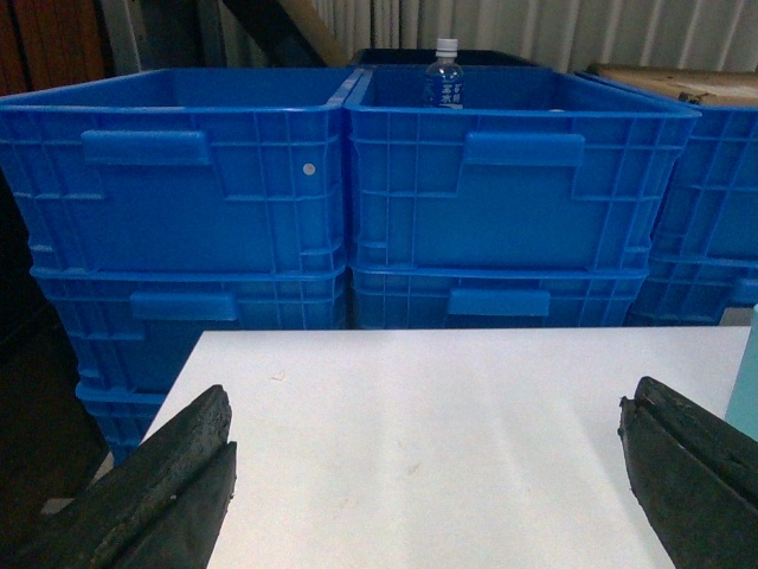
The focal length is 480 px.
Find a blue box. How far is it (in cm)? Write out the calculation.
Location: (393, 299)
Edge pixels: (354, 298), (632, 301)
Apparent size = sqrt((632 - 354)^2 + (301 - 298)^2) = 278 px
Actual size ≈ 30.4 cm
Distance = focal length * actual size / apparent size = 480 * 30.4 / 278 = 52.5 cm
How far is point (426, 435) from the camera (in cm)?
37.5
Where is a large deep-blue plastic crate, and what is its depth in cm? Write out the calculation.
Location: (543, 177)
Edge pixels: (351, 167), (670, 169)
Apparent size = sqrt((670 - 351)^2 + (169 - 167)^2) = 319 px
Actual size ≈ 30.2 cm
Distance = focal length * actual size / apparent size = 480 * 30.2 / 319 = 45.4 cm
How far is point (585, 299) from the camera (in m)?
0.513
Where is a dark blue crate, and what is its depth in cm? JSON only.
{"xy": [688, 291], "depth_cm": 54.7}
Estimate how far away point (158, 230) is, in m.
0.452
